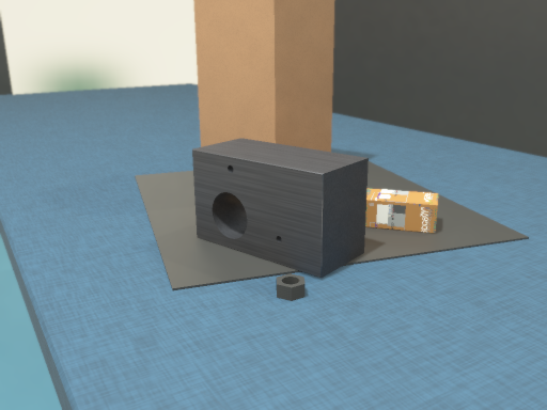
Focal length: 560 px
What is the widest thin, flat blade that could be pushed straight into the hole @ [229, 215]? Roughly 0.033 m
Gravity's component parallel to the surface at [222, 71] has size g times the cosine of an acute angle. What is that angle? Roughly 0 degrees
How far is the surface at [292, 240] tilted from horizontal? Roughly 90 degrees
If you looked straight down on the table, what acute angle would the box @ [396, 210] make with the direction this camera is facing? Roughly 73 degrees
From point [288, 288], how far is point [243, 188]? Roughly 0.081 m
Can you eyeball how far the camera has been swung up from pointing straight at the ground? Roughly 72 degrees
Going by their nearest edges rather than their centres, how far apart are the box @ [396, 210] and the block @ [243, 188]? Roughly 0.040 m
